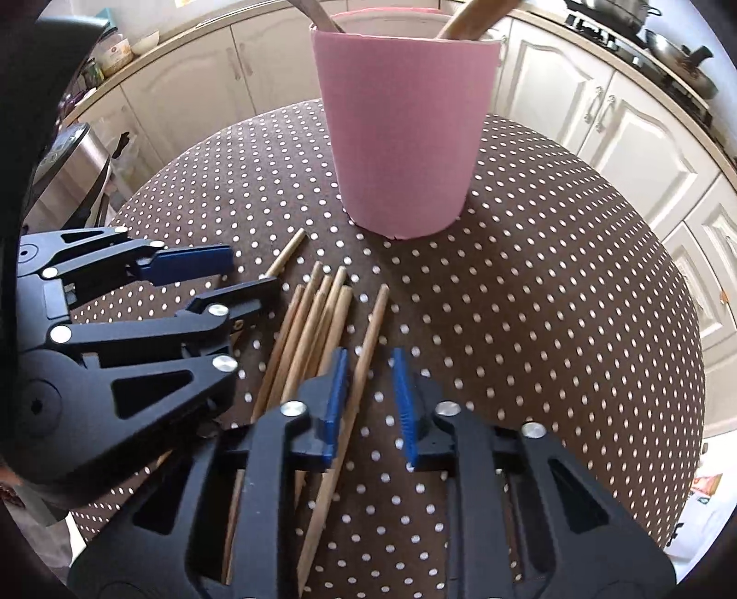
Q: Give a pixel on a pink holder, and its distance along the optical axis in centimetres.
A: (401, 134), 10 centimetres
